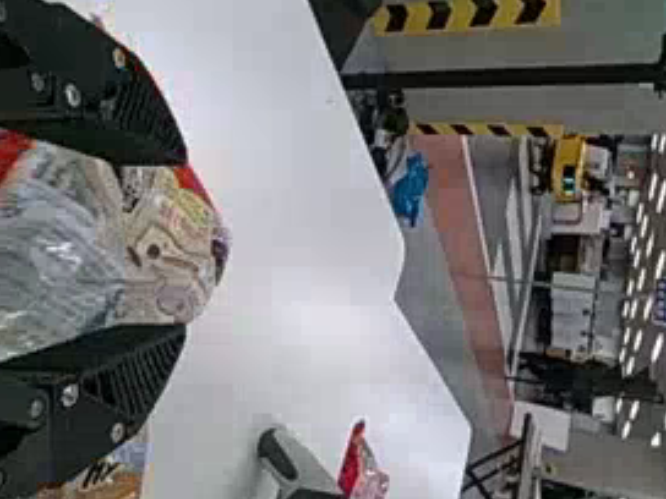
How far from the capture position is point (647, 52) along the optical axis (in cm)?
199.1

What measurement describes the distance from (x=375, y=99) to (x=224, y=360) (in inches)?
84.84

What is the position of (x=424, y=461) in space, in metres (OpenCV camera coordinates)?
(0.203, 0.467, 1.161)

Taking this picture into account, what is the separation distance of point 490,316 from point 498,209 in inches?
48.30

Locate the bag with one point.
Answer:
(74, 240)

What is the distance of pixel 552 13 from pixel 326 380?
1.958 meters

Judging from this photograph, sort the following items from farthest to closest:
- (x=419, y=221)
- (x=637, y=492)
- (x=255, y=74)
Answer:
(x=637, y=492), (x=419, y=221), (x=255, y=74)

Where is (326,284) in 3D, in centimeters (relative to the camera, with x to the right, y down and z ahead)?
(-0.6, 3.8, 56.6)

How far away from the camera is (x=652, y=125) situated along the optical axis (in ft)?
7.324

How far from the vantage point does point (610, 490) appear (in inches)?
278.22

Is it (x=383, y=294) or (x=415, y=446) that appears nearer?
(x=383, y=294)

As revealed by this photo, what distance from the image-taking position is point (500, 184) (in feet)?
18.396

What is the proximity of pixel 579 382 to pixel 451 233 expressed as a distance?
4.045 meters

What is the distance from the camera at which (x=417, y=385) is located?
1.048 m

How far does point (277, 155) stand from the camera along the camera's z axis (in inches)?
17.99

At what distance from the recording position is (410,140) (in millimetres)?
2980

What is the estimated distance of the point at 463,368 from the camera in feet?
16.263

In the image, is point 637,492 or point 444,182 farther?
point 637,492
